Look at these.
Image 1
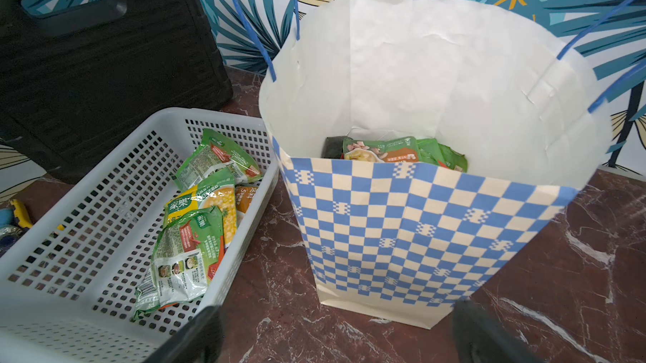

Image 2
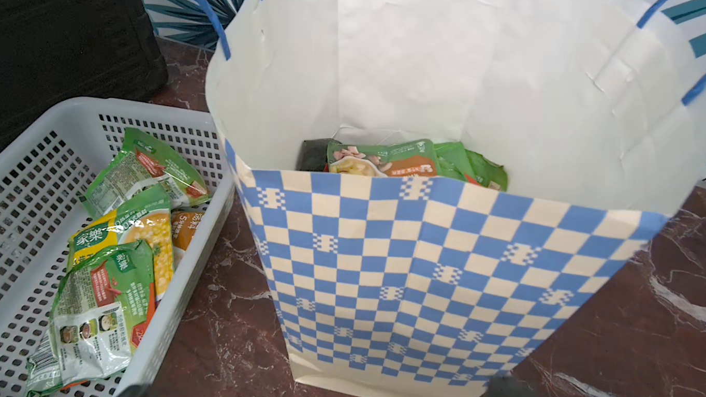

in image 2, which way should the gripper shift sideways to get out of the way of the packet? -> Right
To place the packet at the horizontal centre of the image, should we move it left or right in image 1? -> Right
